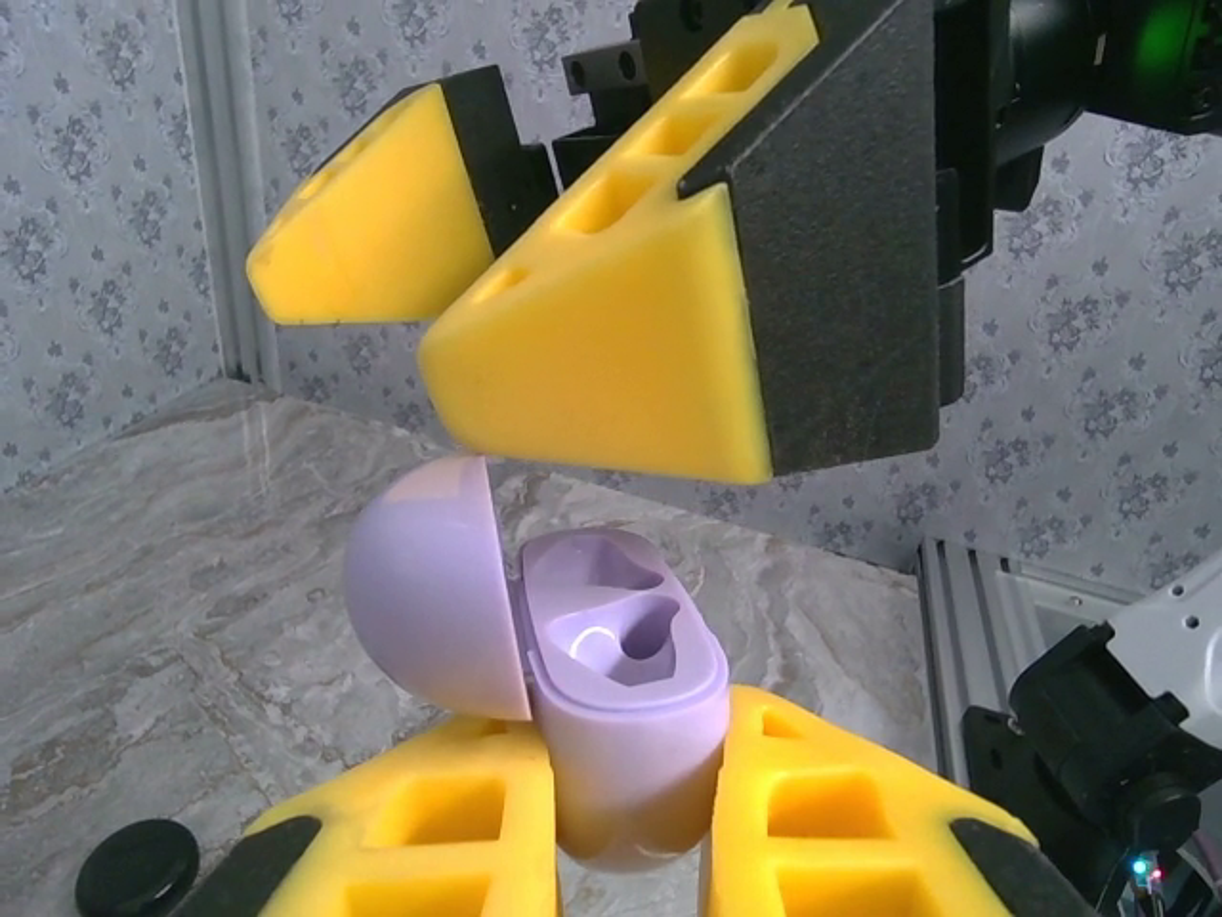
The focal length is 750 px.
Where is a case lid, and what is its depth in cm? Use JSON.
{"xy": [426, 591], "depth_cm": 6.9}
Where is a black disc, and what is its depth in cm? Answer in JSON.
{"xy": [142, 870], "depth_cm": 34.3}
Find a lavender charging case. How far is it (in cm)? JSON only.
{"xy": [592, 648], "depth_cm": 8.3}
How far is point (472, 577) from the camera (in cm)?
6.8
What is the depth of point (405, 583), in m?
0.070
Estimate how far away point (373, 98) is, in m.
0.660
